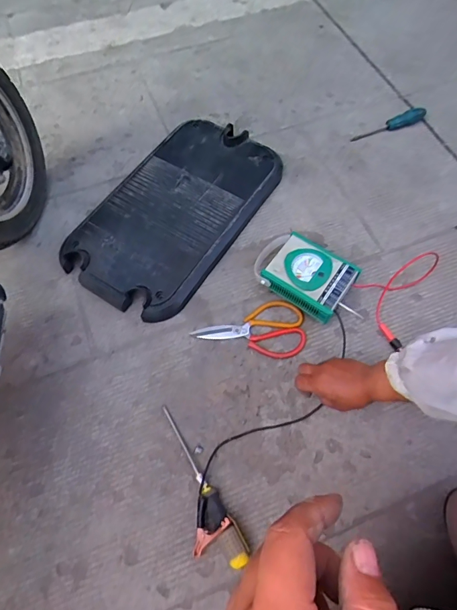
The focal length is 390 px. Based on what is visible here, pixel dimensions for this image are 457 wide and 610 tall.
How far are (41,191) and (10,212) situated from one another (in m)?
0.10

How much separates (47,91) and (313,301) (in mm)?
849

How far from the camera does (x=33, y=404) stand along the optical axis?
2.159ft

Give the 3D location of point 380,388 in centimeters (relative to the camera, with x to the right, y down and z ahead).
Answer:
(21.0, 11.6, 53.5)

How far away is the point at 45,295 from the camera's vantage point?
2.424 ft

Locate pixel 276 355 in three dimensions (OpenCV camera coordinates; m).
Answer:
(0.085, 0.090, 0.686)

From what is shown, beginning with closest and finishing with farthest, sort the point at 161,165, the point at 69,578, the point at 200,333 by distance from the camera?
the point at 69,578 < the point at 200,333 < the point at 161,165

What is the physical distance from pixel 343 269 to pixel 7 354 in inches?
24.07

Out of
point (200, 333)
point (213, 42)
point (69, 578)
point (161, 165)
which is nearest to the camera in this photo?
point (69, 578)

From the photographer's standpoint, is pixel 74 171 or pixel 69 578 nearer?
pixel 69 578

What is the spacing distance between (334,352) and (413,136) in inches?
24.25

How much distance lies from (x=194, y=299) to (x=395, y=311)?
37.6 cm

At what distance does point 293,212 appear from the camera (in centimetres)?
80.8

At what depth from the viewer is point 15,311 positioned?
2.352ft

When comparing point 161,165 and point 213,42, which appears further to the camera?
point 213,42

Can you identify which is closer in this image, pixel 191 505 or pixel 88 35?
pixel 191 505

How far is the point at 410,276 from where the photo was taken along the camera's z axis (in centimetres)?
74.0

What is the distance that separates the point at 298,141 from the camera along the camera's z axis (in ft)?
2.96

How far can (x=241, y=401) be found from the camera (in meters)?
0.66

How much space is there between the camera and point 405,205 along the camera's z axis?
2.739 feet

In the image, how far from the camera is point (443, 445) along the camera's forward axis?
623 millimetres

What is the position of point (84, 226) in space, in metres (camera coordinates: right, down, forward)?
(-0.282, -0.154, 0.755)

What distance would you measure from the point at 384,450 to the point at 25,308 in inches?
26.76
